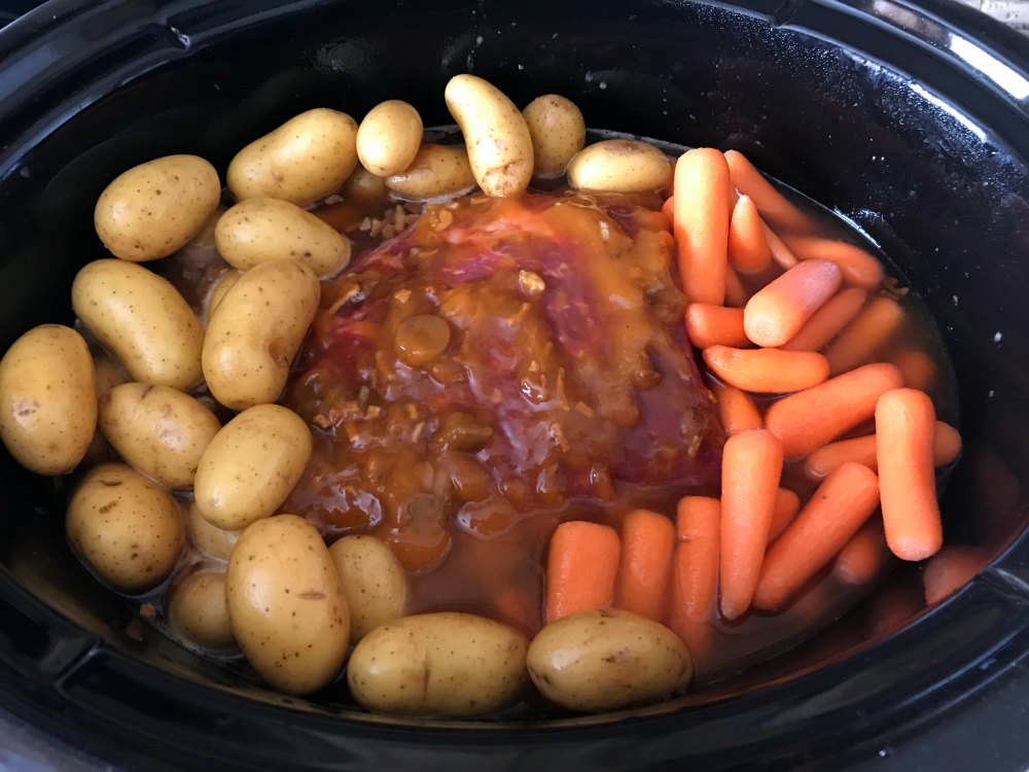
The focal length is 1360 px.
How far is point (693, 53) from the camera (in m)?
0.47
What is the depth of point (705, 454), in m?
0.42
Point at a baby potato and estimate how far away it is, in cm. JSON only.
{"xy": [287, 605], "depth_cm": 34.3}
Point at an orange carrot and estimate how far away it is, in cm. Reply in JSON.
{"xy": [745, 514], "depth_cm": 39.9}
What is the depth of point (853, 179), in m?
0.48
